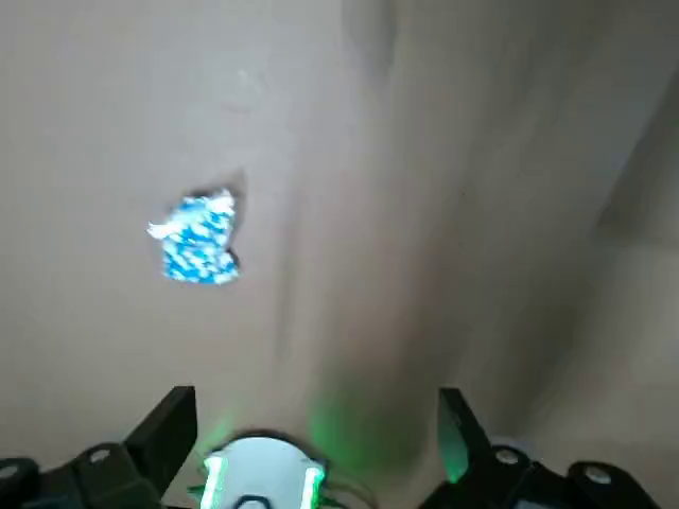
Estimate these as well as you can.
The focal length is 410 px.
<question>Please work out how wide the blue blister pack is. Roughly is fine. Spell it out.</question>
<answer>nine centimetres</answer>
